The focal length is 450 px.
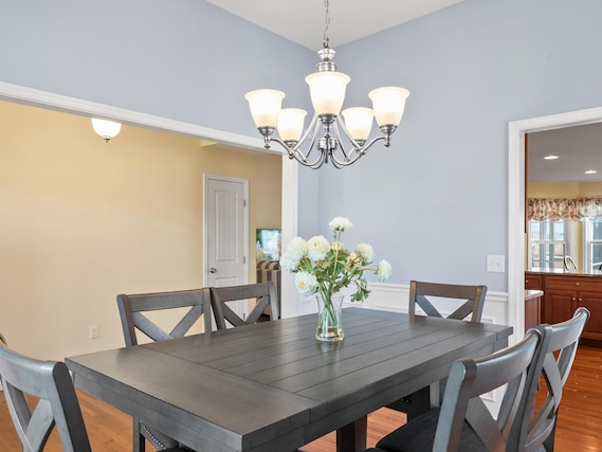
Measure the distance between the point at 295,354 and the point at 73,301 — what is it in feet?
11.0

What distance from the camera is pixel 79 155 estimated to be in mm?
4349

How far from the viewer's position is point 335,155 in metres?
4.05

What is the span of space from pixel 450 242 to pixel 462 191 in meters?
0.39

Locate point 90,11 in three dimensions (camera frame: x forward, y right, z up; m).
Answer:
(2.68, -1.21, 1.24)

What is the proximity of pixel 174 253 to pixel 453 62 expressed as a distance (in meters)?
3.42

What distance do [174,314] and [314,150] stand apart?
2481 mm

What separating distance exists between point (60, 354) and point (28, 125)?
6.74 feet

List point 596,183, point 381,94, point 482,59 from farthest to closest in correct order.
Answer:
1. point 596,183
2. point 482,59
3. point 381,94

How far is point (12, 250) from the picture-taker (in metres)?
3.93

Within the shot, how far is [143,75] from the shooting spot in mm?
2908

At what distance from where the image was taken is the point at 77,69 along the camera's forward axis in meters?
2.63

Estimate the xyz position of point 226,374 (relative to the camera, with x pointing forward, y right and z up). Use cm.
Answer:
(141, -23, -46)

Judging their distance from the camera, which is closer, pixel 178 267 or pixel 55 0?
pixel 55 0

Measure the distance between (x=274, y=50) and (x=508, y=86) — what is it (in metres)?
1.84

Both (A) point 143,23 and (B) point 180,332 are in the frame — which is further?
(A) point 143,23

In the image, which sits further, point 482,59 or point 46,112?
point 46,112

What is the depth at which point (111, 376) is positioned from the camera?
1400mm

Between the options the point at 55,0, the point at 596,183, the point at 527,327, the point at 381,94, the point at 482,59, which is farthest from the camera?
the point at 596,183

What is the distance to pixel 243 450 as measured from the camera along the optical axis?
0.97m

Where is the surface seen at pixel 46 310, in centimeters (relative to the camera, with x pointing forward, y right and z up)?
(410, -228, -76)

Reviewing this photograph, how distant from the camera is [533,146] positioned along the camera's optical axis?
18.9 ft

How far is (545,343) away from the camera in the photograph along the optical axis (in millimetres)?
1235
